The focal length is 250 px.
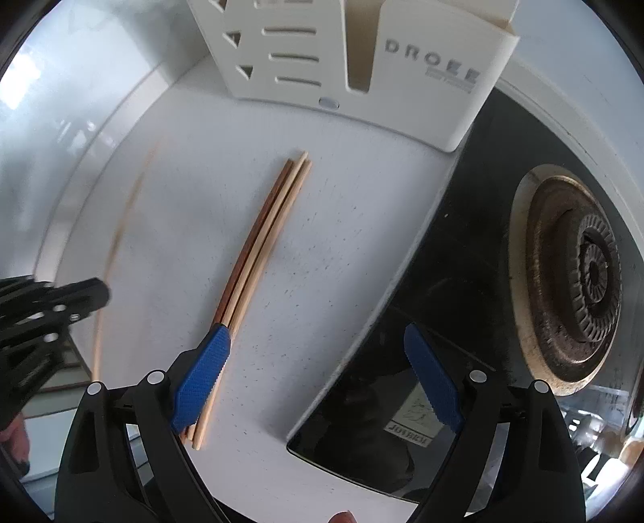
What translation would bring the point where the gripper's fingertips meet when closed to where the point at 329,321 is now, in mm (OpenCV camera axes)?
(4, -1, 20)

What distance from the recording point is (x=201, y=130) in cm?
18.7

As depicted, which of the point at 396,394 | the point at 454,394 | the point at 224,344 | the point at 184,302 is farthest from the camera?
the point at 184,302

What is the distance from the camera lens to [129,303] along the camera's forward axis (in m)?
0.16

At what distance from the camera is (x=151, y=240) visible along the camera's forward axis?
17.0 centimetres

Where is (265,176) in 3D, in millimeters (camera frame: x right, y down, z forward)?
(-41, -63, 171)

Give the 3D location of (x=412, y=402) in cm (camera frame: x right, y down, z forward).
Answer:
(5.7, 8.8, 13.1)

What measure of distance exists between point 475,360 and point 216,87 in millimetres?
337

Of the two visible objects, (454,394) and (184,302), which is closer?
(454,394)

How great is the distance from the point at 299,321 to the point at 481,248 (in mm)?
131

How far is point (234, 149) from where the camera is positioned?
17.9 cm

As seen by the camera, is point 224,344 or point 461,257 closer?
point 224,344

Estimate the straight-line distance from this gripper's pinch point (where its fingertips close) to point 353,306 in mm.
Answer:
29

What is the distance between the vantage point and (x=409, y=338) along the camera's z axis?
0.340ft

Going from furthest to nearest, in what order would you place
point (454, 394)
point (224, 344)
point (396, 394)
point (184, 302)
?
1. point (184, 302)
2. point (396, 394)
3. point (224, 344)
4. point (454, 394)

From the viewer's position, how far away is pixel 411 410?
0.425 ft

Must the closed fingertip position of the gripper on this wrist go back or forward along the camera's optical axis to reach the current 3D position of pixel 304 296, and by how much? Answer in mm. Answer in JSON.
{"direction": "forward", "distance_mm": 24}

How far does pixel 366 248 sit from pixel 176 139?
0.20 metres

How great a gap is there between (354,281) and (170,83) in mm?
327

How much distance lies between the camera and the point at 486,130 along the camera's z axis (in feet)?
0.53

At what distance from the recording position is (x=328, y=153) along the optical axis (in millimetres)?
171

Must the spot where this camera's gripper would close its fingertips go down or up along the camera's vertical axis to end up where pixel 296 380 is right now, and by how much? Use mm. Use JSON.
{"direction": "down", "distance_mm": 37}

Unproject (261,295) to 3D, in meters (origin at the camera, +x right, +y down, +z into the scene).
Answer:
(-0.038, 0.020, 0.155)

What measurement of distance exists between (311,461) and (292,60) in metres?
0.27

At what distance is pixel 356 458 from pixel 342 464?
1.1 cm

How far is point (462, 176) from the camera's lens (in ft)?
0.51
